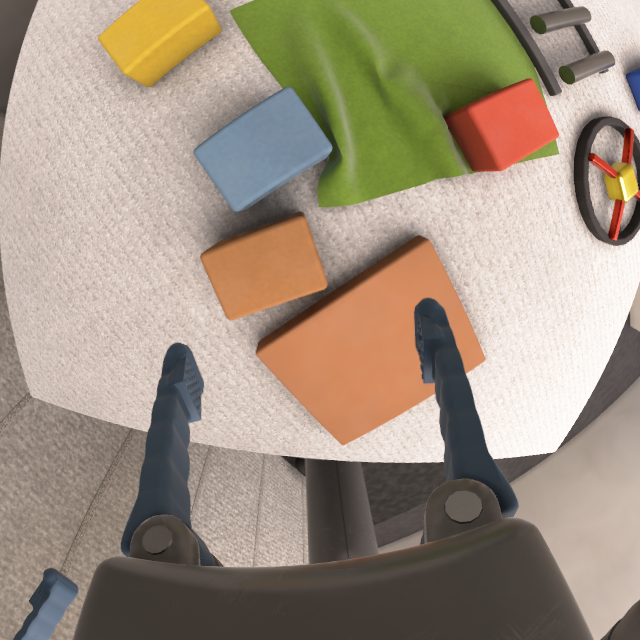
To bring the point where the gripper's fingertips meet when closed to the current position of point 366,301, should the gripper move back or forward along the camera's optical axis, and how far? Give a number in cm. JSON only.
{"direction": "forward", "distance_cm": 14.3}

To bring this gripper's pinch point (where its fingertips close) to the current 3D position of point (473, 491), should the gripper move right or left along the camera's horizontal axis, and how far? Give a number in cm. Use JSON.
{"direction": "right", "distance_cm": 4.6}

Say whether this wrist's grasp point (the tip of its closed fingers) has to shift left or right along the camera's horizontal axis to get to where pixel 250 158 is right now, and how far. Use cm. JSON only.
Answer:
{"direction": "left", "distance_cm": 4.7}

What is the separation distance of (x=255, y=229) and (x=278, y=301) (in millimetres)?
70

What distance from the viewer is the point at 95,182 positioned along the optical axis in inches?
10.80

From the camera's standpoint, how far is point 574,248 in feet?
1.10

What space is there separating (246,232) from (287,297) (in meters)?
0.07

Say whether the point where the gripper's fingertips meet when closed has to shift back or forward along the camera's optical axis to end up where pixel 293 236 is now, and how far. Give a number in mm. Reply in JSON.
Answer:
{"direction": "forward", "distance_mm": 84}

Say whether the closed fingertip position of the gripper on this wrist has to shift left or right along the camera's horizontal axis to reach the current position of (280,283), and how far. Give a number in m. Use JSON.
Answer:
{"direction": "left", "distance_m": 0.026}

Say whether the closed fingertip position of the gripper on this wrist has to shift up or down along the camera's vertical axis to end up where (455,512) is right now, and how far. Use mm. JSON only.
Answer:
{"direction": "down", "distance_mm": 29}

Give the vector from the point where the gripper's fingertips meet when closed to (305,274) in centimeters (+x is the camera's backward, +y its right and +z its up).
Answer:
(-9.8, -0.3, 5.4)

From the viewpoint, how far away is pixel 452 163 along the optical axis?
0.27 meters

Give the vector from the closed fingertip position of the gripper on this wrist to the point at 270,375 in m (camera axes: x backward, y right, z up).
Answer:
(-0.207, -0.052, -0.054)

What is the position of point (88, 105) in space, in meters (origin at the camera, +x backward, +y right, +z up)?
(-0.235, -0.266, 0.246)

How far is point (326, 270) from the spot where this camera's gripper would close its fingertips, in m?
0.17

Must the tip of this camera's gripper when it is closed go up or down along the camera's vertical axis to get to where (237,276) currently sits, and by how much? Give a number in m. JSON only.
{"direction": "up", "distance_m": 0.052}

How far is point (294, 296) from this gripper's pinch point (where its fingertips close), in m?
0.11

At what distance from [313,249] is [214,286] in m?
0.10

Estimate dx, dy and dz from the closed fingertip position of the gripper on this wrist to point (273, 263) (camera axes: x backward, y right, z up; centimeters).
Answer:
(-9.3, -3.1, 6.3)

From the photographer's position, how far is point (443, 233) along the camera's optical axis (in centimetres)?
32.4
